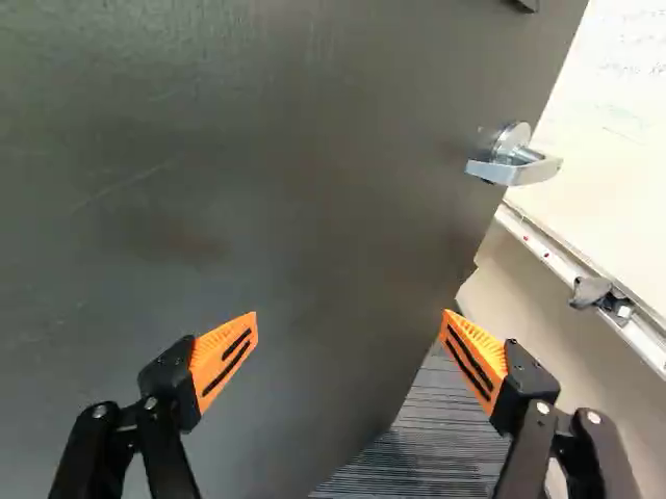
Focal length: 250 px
What's the depth to the point at (466,396) (inches)? Answer in a sentence.
The camera is separated from the point at (466,396) by 41.5 in.
Estimate the distance between the camera and the point at (453,464). In inches, please. Answer in a sentence.
The z-distance from the camera to the point at (453,464) is 33.6 in.
Can you estimate how far the point at (565,81) is from the point at (524,260) (inches)? Answer in a sentence.
The vector from the point at (524,260) to the point at (565,81) has a length of 26.2 in.
What is the distance between the camera and the point at (465,307) (inches)? Answer in a sentence.
Relative to the camera, the point at (465,307) sits at a depth of 57.5 in.
The point at (442,436) vs the point at (105,448), which is nearer the lens? Answer in a sentence.
In the depth comparison of the point at (442,436) and the point at (105,448), the closer one is the point at (105,448).
Find the depth of the point at (565,81). In inches, please. Answer in a sentence.
Relative to the camera, the point at (565,81) sits at a depth of 30.4 in.
How far away does the point at (524,260) sit from the point where this was shot (inches)? Answer in a sentence.
Looking through the camera, the point at (524,260) is about 42.7 in away.
